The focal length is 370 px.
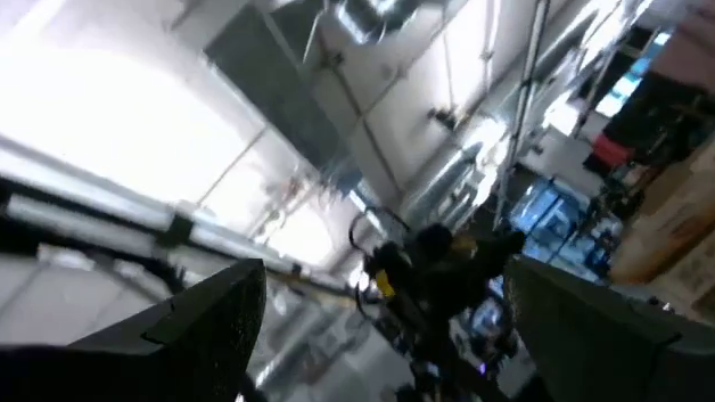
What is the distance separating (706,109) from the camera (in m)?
3.697

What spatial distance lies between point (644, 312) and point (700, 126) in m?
5.070

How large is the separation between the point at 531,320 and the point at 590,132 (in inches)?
202.15

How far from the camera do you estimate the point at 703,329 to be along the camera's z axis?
62 mm

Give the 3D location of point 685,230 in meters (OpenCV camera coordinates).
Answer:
(0.296, 0.027, 0.330)

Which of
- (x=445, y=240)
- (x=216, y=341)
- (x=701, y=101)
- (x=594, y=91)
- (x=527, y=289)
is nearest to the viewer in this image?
(x=216, y=341)

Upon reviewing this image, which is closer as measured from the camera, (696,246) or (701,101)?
(696,246)

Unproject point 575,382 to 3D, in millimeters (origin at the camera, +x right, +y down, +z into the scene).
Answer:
(47, 39, 78)

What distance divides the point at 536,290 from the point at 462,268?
31.5 cm

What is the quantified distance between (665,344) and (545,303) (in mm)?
29

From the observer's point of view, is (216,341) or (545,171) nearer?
(216,341)

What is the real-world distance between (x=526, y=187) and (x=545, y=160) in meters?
0.404

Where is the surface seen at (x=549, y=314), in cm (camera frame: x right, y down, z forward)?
(4.5, 2.7, 8.6)

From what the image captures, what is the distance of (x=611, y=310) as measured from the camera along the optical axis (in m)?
0.069

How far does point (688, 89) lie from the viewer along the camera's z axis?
3770 mm

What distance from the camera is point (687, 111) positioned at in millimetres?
3759

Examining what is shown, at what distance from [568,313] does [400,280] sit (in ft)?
1.391

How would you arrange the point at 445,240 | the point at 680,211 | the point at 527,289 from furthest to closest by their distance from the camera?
the point at 445,240, the point at 680,211, the point at 527,289

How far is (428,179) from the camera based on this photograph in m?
4.094

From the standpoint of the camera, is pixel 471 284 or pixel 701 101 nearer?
pixel 471 284

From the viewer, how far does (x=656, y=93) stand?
12.661 ft

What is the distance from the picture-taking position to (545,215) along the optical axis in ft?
14.659

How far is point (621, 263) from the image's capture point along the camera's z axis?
0.381m
